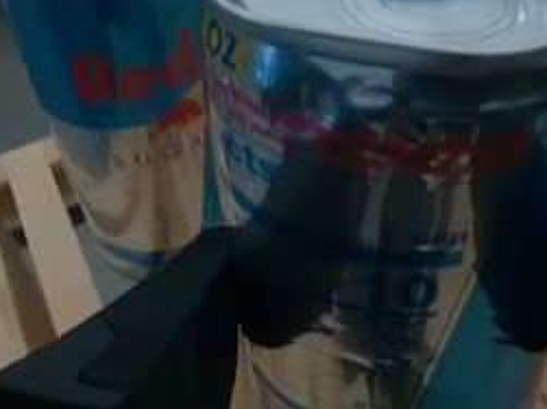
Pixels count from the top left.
Question: Tell me how far into the scene the spot at (59, 85) sits, measured from the camera. In cm, please. Roughly is fine.
Answer: 17

Question: From this vantage point, how far off is the blue-tabbed silver can at (410, 186), in cm? Roughly is fine.
Answer: 7

Question: I'm trying to figure out if the spot at (221, 355) or the spot at (447, 214) is closer to the camera. Which?
Answer: spot at (447, 214)

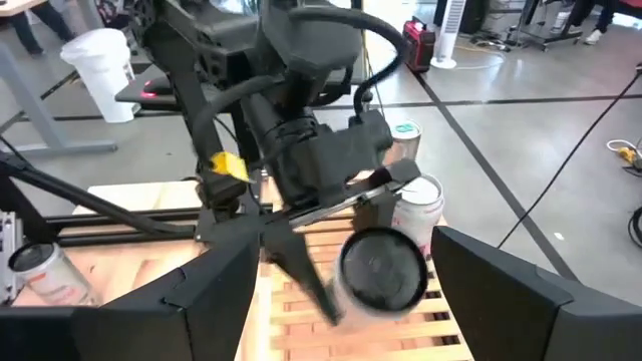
Question: Tell me how far into the scene the spot at (117, 273) sits, measured from the camera. In cm, please. Roughly is fine.
Answer: 60

Question: From this vantage point, how far off is the can at (381, 265), in cm? Roughly is fine.
Answer: 20

Question: I'm trying to figure out if the spot at (401, 77) or the spot at (611, 31) is closer to the camera. Which?
Answer: spot at (401, 77)

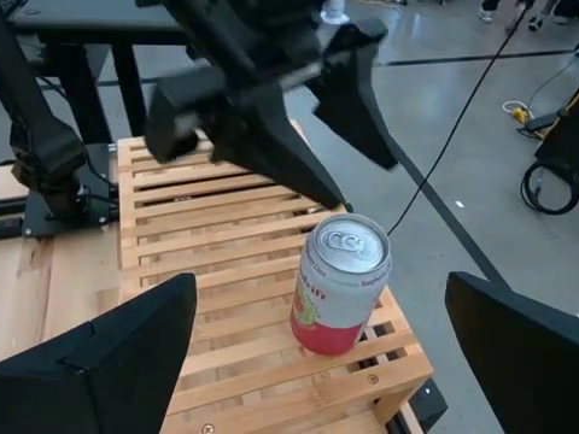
Question: Tell me how far into the scene the pink can at (337, 286) sits, measured from the camera. In cm, please. Roughly is fine.
Answer: 27

Question: From this vantage point, how far off is the spot at (40, 21), in cm? Roughly is fine.
Answer: 81

Question: I'm trying to figure out if the spot at (256, 105) or the spot at (187, 59) is closer to the camera. Which?
Answer: spot at (256, 105)

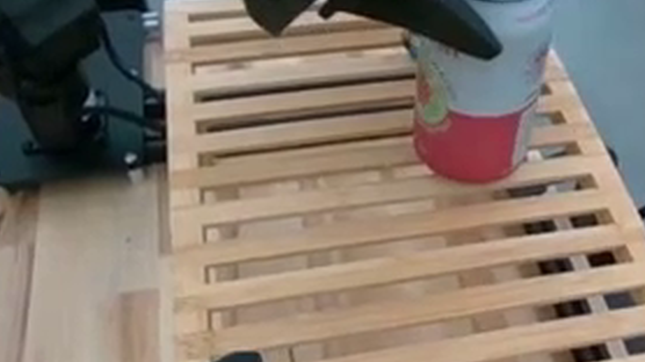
Question: Tell me how far into the scene the pink-and-white can at (486, 103) sits, measured from the camera. In cm, please. Roughly is fine.
Answer: 37

Question: From this vantage point, how far off is the spot at (383, 305), in cm? Roughly is fine.
Answer: 37

Question: I'm trying to figure out if the spot at (112, 207) or the spot at (641, 31) is closer to the camera. Which?
Answer: spot at (112, 207)

